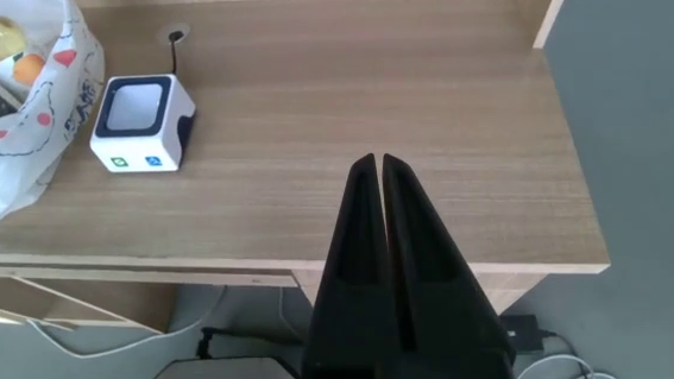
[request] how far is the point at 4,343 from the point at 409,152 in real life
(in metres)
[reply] 1.214 metres
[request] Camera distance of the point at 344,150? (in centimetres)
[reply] 47.6 centimetres
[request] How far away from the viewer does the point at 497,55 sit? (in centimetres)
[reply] 54.1 centimetres
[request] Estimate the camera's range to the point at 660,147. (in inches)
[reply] 49.7 inches
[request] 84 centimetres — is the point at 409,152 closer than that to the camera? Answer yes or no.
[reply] yes
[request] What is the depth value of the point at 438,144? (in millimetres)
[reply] 474 millimetres
